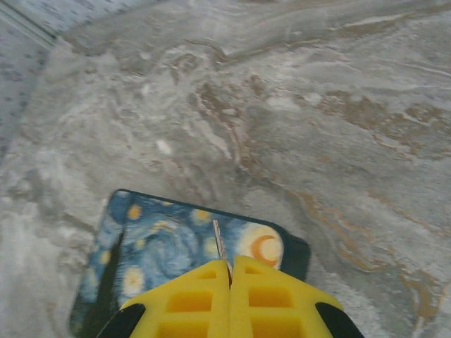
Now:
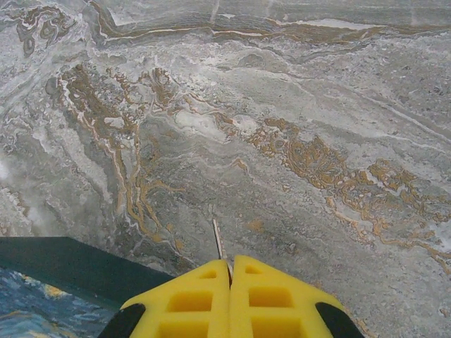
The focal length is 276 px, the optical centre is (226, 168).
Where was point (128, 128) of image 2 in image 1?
[238, 113]
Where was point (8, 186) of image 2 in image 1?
[171, 157]
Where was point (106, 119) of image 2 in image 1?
[224, 111]
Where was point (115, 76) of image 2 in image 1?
[228, 85]
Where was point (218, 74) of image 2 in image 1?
[292, 71]
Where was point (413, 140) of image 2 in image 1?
[441, 85]
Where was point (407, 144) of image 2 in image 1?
[436, 89]
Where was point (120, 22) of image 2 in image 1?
[228, 53]
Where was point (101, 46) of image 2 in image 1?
[217, 69]
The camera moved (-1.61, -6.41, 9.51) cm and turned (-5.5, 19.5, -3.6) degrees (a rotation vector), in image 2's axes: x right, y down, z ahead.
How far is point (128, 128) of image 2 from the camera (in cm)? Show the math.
In image 1: (238, 113)
Lens distortion: small
Without the rotation = (238, 113) rotated by (5.5, -19.5, 3.6) degrees = (145, 79)
Parallax in y = 79 − 128 = -49 px
Pixels from centre = 79 − 168 = -89 px
Depth = (focal length × move down − pixels from centre × move ahead) ÷ parallax = (276 × (-6.41) − (-89) × 9.51) ÷ (-49) = (-1769.16 − (-846.39)) ÷ (-49) = -922.77 ÷ (-49) = 18.8 cm
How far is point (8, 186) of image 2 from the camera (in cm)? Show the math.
In image 1: (171, 157)
Lens distortion: small
Without the rotation = (171, 157) rotated by (5.5, -19.5, 3.6) degrees = (62, 119)
Parallax in y = 119 − 186 = -67 px
Pixels from centre = 119 − 168 = -49 px
Depth = (focal length × move down − pixels from centre × move ahead) ÷ parallax = (276 × (-6.41) − (-49) × 9.51) ÷ (-67) = (-1769.16 − (-465.99)) ÷ (-67) = -1303.17 ÷ (-67) = 19.5 cm
